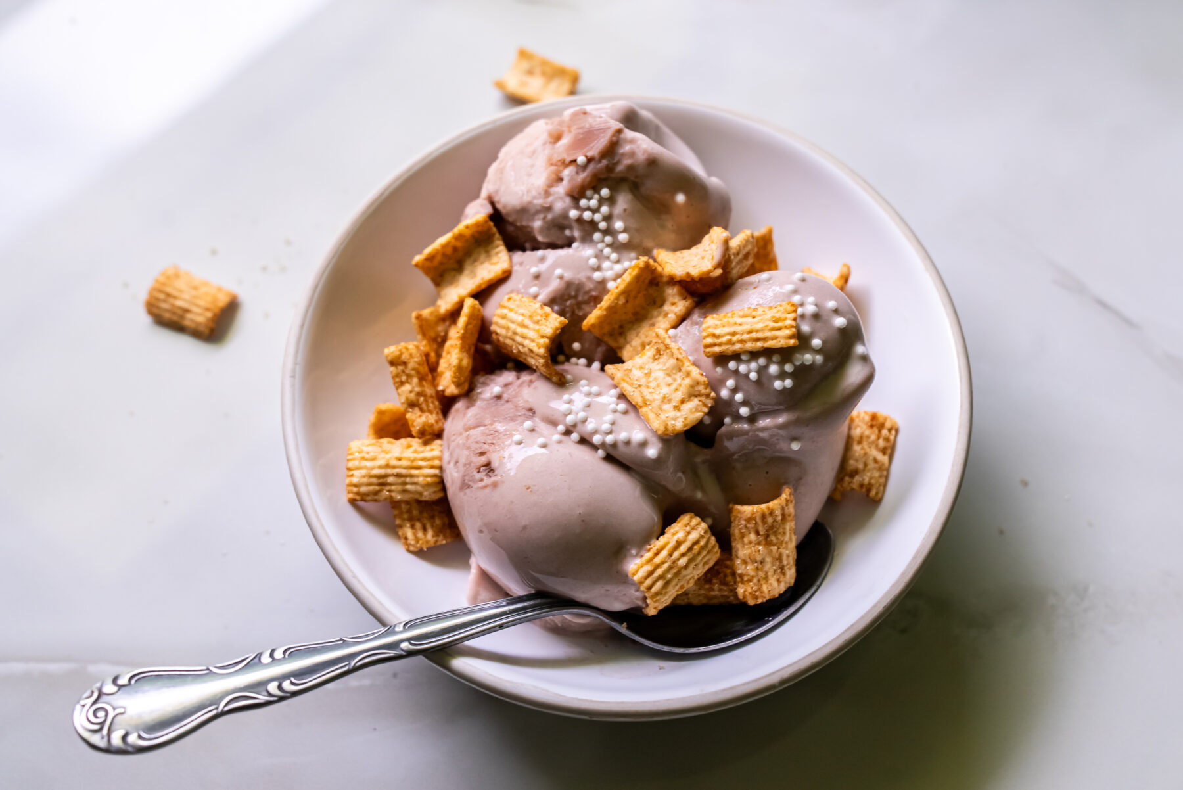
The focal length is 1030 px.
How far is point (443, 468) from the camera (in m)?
0.239
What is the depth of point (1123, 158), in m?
0.304
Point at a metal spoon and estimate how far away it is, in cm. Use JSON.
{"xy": [322, 664], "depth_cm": 20.3}
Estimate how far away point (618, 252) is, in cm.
24.1
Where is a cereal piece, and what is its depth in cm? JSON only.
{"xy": [764, 548], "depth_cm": 22.2}
